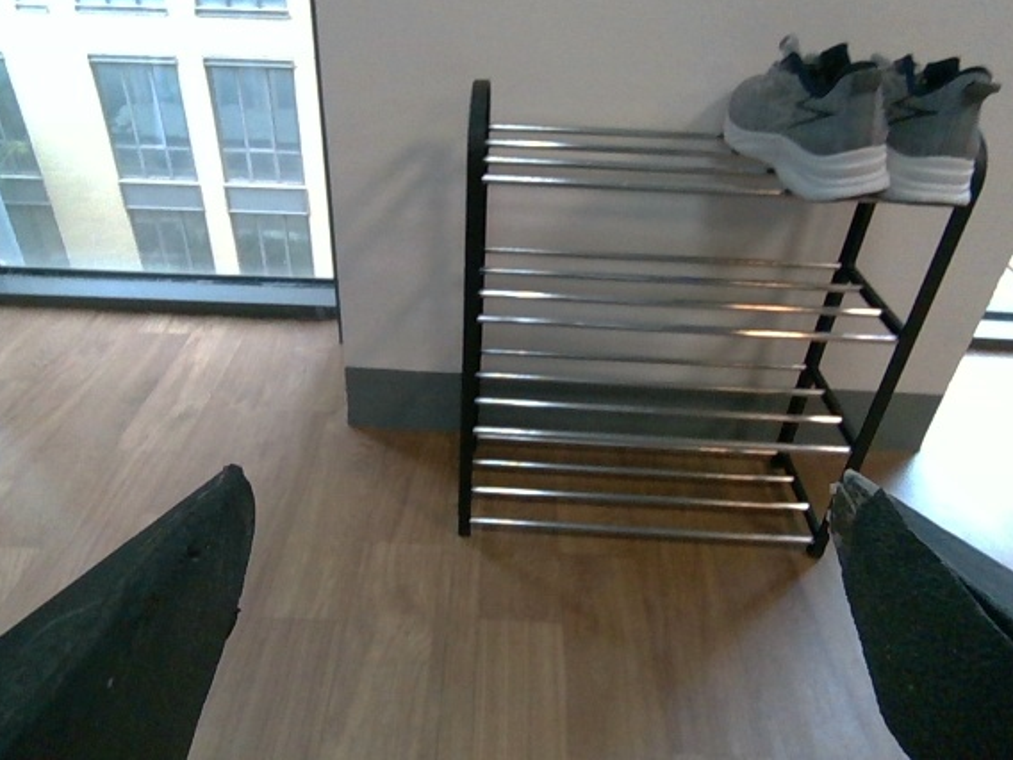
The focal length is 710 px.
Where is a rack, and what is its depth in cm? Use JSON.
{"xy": [648, 473], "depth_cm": 92.7}
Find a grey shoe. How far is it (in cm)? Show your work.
Pixel: (807, 116)
Edge pixels: (806, 59), (806, 197)
Size in the image = 197 - 59 = 138 px
Physical size: about 11.7 cm
Distance = focal length * physical size / size in the image = 710 * 11.7 / 138 = 60.2 cm
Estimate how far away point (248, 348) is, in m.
1.283
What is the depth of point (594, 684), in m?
0.712
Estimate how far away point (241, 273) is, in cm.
153.9
